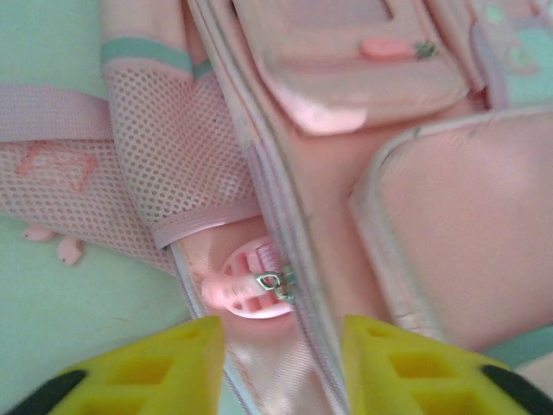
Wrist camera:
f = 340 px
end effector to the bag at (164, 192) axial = 2.7 inches.
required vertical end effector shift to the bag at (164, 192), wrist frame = Up: 0.5 inches.
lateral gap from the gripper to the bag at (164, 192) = Left: 2.0 inches.
